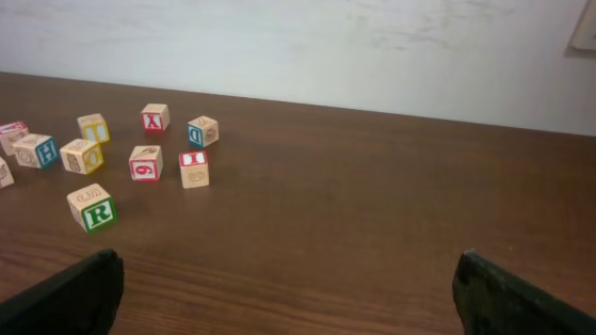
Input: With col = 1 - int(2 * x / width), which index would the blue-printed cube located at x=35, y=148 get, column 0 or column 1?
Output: Column 1
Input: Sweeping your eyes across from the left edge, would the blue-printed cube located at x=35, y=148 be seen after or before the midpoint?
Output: Before
